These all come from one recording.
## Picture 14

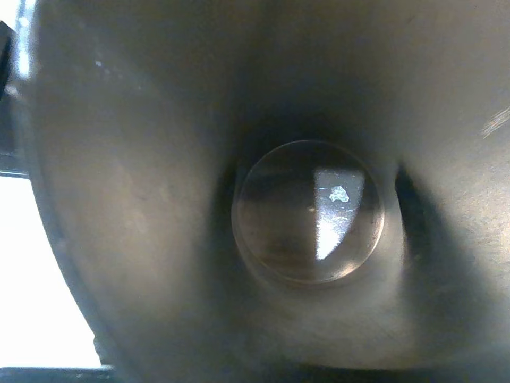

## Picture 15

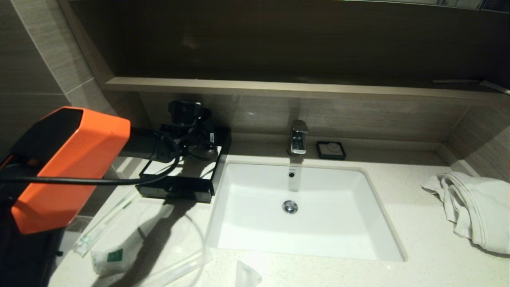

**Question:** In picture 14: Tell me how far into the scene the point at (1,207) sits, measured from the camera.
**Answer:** Roughly 15.8 centimetres

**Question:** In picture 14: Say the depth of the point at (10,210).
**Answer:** Roughly 15.8 centimetres

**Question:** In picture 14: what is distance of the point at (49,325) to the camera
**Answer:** Roughly 14.3 centimetres

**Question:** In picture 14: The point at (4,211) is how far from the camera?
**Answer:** Roughly 15.7 centimetres

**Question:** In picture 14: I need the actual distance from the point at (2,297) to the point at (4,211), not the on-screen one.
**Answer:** Roughly 3.6 centimetres

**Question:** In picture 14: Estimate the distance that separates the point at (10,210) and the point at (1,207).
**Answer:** Roughly 0.4 centimetres

